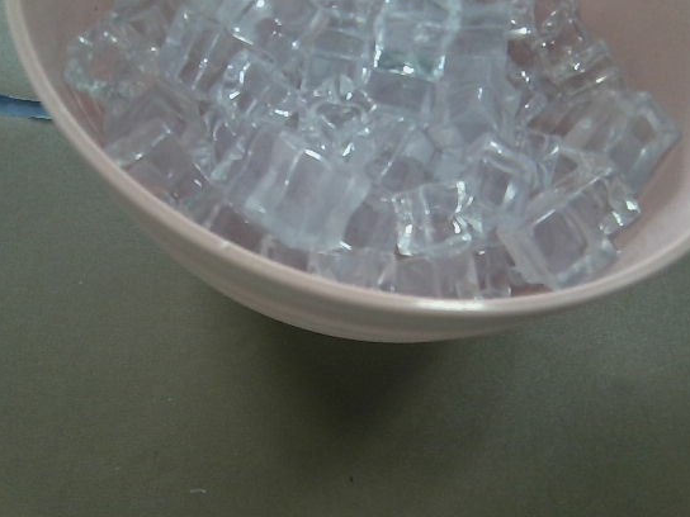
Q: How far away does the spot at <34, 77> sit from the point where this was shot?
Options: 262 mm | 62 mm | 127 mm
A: 127 mm
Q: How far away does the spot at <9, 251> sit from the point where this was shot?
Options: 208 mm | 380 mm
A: 208 mm
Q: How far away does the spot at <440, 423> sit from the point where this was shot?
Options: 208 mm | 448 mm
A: 208 mm
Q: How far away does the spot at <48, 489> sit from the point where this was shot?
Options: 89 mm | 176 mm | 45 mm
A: 176 mm
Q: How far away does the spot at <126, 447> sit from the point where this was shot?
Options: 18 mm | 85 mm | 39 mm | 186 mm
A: 186 mm
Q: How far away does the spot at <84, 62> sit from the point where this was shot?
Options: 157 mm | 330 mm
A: 157 mm
